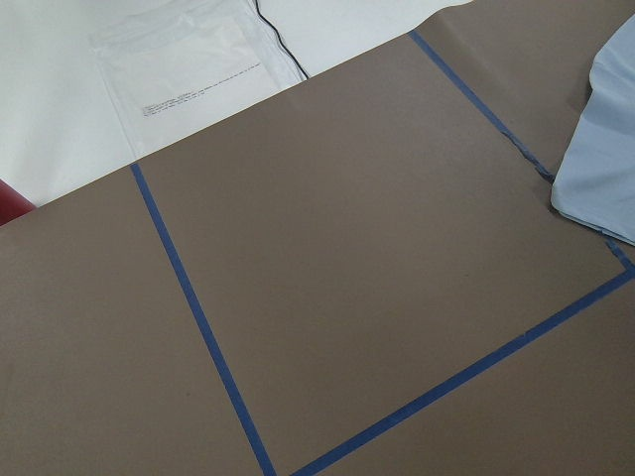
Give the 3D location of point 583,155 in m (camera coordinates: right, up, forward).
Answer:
(0.299, 0.096, 0.518)

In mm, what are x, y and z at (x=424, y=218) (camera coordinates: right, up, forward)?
(116, 24, 503)

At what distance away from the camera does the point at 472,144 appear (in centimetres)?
53.7

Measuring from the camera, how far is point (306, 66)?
75.0 cm

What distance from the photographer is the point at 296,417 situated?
428 mm

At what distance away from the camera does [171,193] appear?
544mm

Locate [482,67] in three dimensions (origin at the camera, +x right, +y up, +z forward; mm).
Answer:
(208, 219, 584)

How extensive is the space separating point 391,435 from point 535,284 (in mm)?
206

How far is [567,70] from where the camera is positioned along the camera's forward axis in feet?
1.873

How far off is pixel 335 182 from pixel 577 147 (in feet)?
0.911

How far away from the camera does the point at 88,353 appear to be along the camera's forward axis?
0.470m

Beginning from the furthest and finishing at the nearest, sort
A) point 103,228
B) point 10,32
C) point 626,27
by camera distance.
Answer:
point 10,32, point 626,27, point 103,228

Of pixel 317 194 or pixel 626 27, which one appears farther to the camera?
pixel 626 27

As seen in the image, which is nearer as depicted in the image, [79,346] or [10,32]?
[79,346]

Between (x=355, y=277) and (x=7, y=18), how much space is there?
0.866 metres

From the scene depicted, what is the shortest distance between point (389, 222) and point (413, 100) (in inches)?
6.80

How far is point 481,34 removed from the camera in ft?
1.993

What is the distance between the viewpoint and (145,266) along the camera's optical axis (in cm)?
50.6

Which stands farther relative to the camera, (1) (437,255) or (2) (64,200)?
(2) (64,200)

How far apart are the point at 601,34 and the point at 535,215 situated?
0.292m

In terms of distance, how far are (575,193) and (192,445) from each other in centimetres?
46.6

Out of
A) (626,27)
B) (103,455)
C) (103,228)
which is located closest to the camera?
(103,455)

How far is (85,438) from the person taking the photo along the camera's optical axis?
1.427ft
